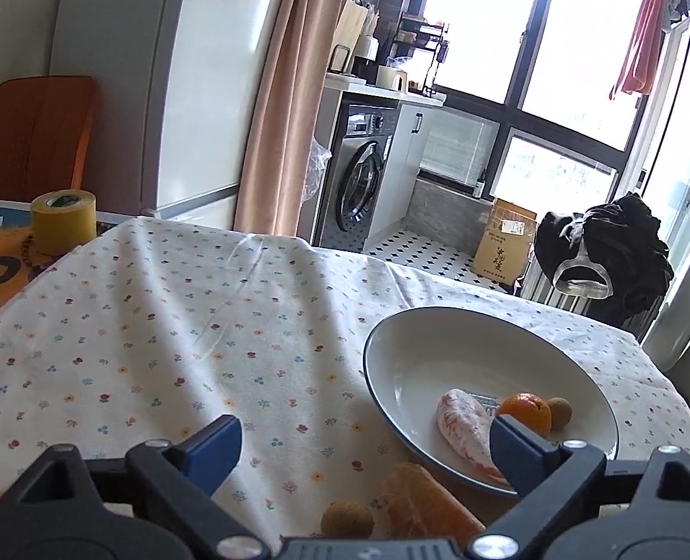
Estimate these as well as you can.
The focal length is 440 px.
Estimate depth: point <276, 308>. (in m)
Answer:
0.394 m
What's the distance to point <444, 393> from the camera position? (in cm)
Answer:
32.7 cm
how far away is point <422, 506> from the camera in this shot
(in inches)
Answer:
7.9 in
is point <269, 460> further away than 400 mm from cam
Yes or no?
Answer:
no
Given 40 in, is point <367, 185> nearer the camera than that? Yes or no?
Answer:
no
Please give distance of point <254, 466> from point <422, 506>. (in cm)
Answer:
10.1 cm
